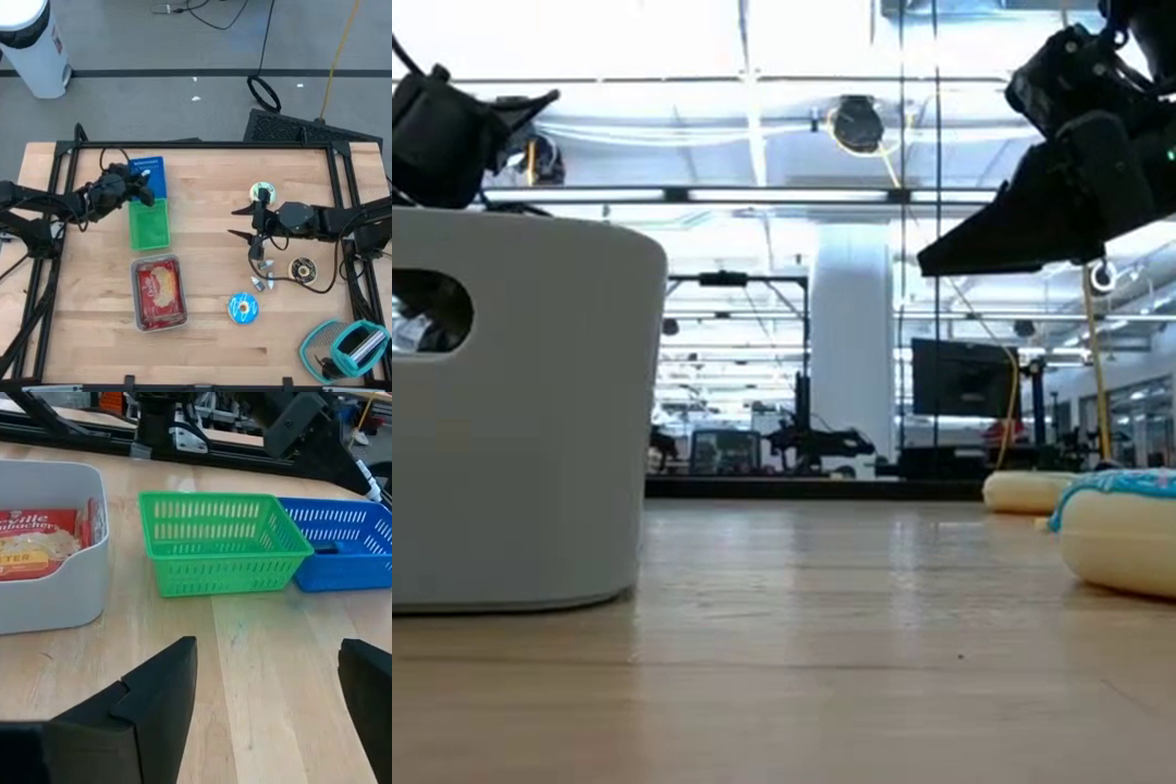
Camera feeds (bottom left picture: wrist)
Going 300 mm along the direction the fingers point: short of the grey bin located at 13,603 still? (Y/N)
N
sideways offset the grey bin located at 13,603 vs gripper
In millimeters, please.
164 mm to the left
